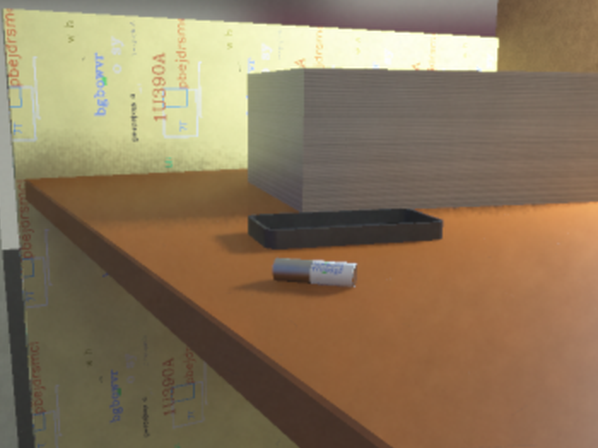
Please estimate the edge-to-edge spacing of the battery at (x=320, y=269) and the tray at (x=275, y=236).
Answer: 0.080 meters.
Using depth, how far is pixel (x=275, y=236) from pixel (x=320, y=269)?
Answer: 0.105 meters.
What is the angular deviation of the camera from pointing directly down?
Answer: 79 deg.
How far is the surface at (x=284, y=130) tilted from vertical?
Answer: 0 deg.
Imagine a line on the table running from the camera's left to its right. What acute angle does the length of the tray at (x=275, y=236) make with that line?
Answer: 18 deg.
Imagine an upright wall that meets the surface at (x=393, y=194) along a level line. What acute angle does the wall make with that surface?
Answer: 0 deg.
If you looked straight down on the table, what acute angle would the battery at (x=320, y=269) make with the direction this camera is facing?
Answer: 75 deg.
